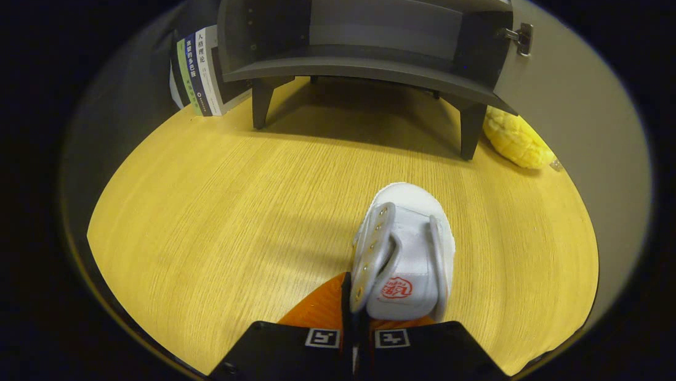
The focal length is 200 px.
From the lens, point column 318, row 61 is about 0.189 meters away.
Point column 211, row 111 sits deeper in the scene than point column 243, row 282, by 0.198 meters.
The depth of point column 365, row 66 is 0.173 meters.
The camera is separated from point column 328, row 166 by 0.256 meters.
